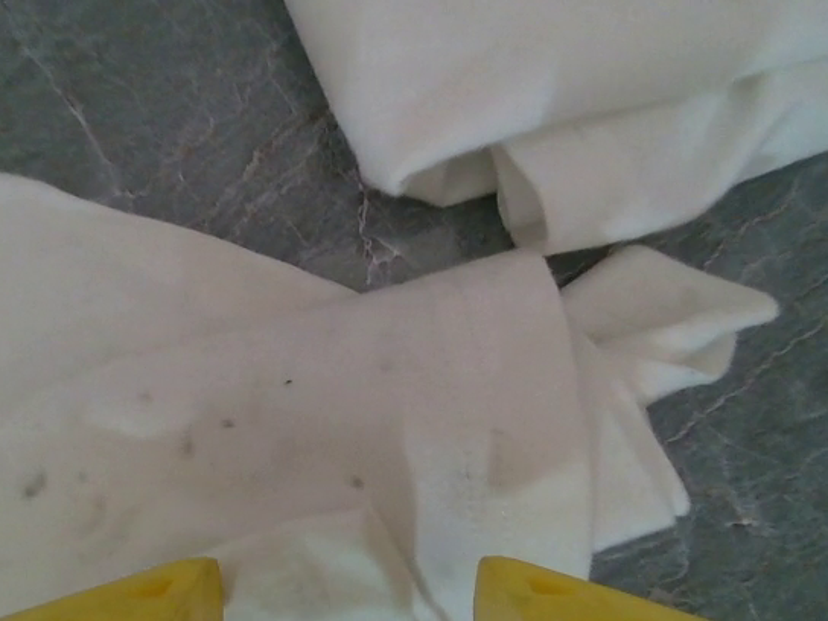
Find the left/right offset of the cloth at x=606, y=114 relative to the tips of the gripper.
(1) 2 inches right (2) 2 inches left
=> 1
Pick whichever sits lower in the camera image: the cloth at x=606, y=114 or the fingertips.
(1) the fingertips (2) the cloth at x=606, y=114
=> 1
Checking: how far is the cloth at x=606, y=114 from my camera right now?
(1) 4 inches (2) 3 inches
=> 1
